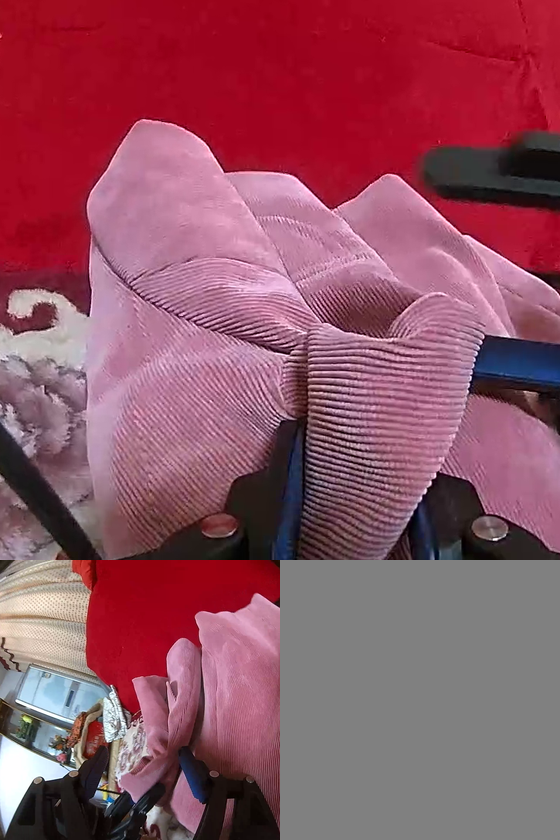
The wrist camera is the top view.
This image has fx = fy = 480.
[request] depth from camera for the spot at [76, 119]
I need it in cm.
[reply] Estimated at 38.7 cm.
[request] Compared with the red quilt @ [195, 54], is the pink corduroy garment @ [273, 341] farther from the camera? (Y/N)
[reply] N
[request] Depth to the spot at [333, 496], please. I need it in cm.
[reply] It's 9.5 cm away.
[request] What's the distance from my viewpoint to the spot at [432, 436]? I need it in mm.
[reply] The spot at [432, 436] sits about 97 mm away.
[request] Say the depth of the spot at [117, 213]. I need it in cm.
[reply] The camera is 19.5 cm from the spot at [117, 213].
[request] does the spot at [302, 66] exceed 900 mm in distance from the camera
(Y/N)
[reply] N
